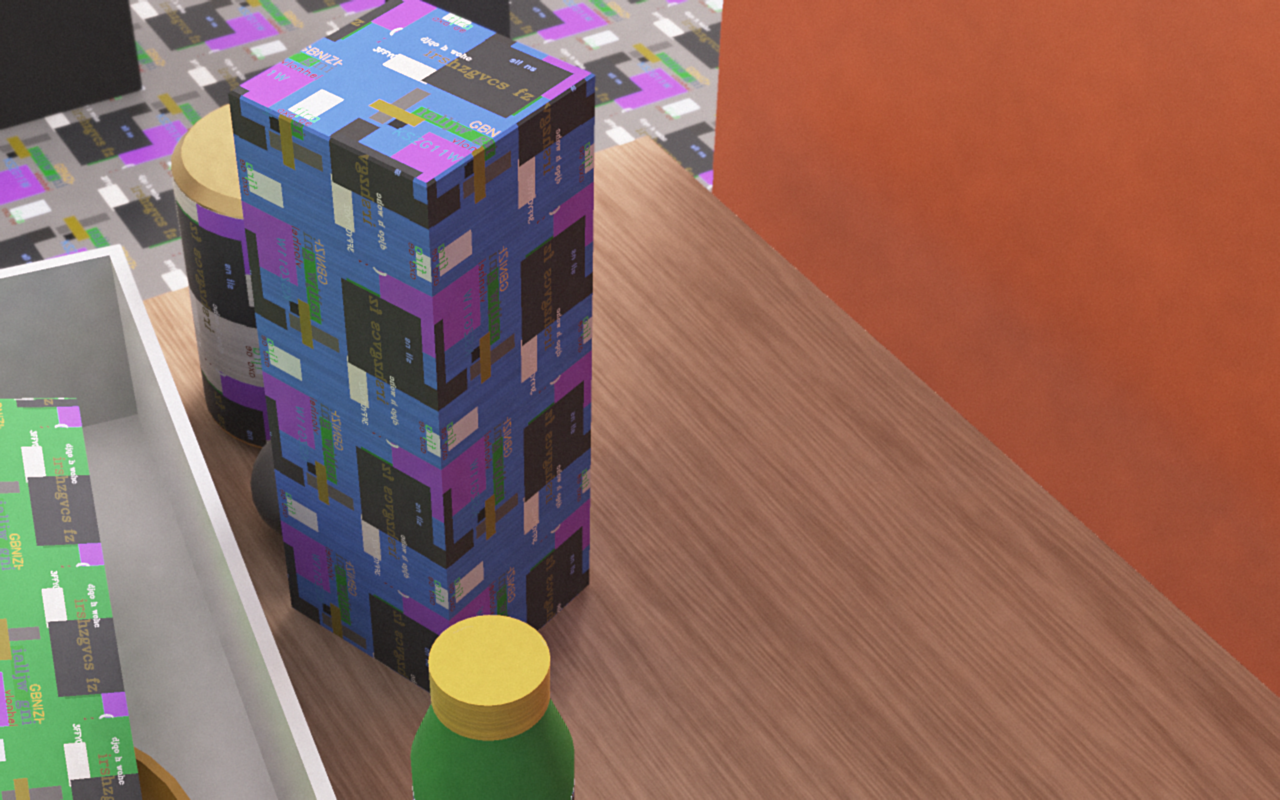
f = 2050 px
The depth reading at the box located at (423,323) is 54.8 centimeters.
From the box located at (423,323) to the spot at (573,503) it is 12.5 centimeters.
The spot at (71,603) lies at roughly 59.2 centimeters from the camera.
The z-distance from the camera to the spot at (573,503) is 65.5 centimeters.
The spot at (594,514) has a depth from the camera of 71.6 centimeters.
